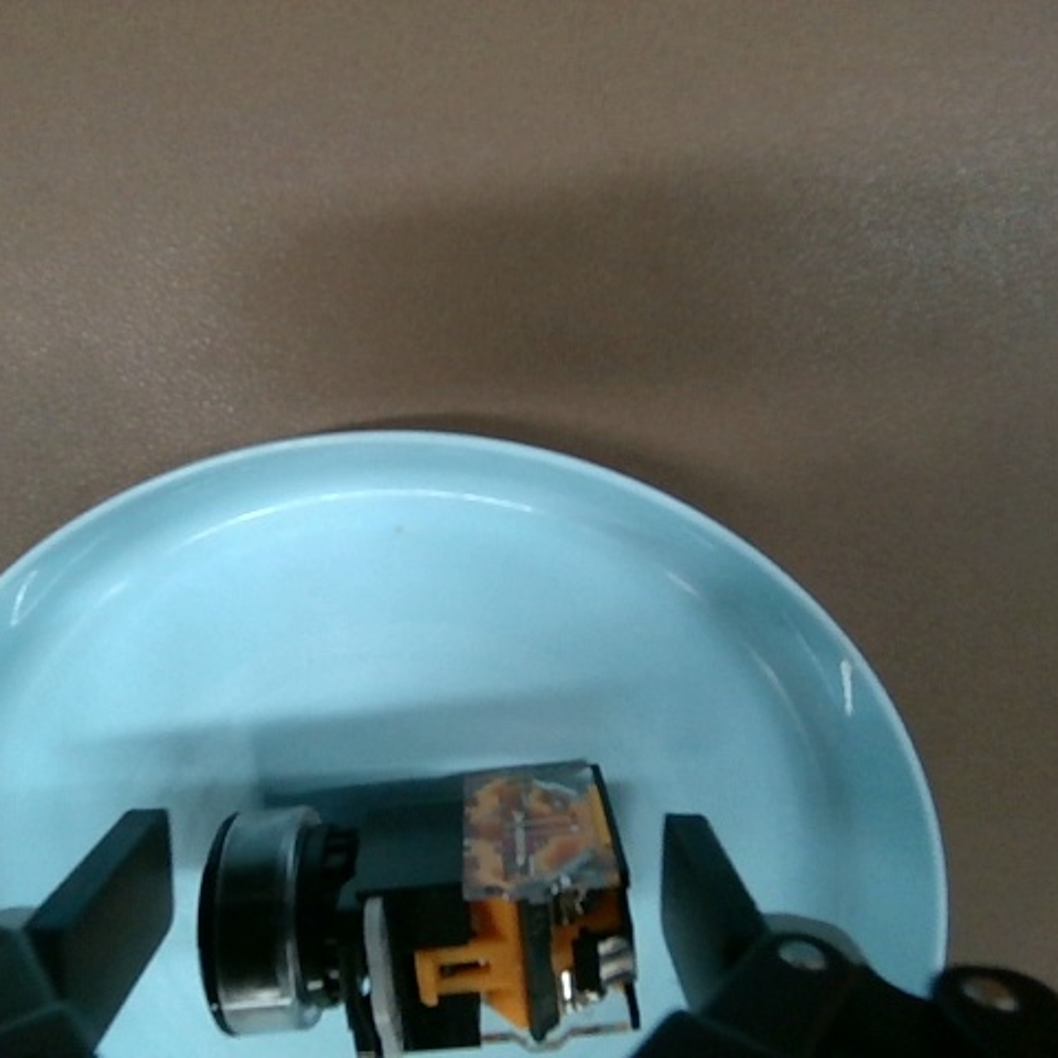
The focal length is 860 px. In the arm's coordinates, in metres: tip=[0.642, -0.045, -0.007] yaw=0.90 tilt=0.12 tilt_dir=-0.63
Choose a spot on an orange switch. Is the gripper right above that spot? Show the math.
Orange switch: at (486, 915)
Going straight down, the gripper lands at: (416, 861)
Offset right in the image ≈ 0.013 m
Offset up in the image ≈ 0.014 m, after correcting for the viewing angle (in raw pixels, the point is below the landing spot)
Image right, in the arm's axes = (cos(yaw), sin(yaw)) = (cos(0.90), sin(0.90)) = (0.622, 0.783)
Image up, in the arm's axes = (-sin(yaw), cos(yaw)) = (-0.783, 0.622)
Move = offset right * image right + offset up * image up = 0.013 * (0.622, 0.783) + 0.014 * (-0.783, 0.622) = (-0.003, 0.019) m
New position = tip + move = (0.642, -0.045) + (-0.003, 0.019) = (0.639, -0.026) m
Length of the move = sqrt((-0.003)^2 + 0.019^2) = 0.019 m
Lined up (within 0.02 m)? 0.019 < 0.02, so yes
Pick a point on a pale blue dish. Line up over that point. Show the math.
Pale blue dish: at (309, 596)
Going straight down, the gripper lands at: (416, 861)
Offset right in the image ≈ -0.016 m
Offset up in the image ≈ 0.057 m
Image right, in the arm's axes = (cos(yaw), sin(yaw)) = (cos(0.90), sin(0.90)) = (0.622, 0.783)
Image up, in the arm's axes = (-sin(yaw), cos(yaw)) = (-0.783, 0.622)
Move = offset right * image right + offset up * image up = -0.016 * (0.622, 0.783) + 0.057 * (-0.783, 0.622) = (-0.055, 0.023) m
New position = tip + move = (0.642, -0.045) + (-0.055, 0.023) = (0.587, -0.022) m
Length of the move = sqrt((-0.055)^2 + 0.023^2) = 0.060 m
Already lined up (within 0.02 m)? 0.060 >= 0.02, so no
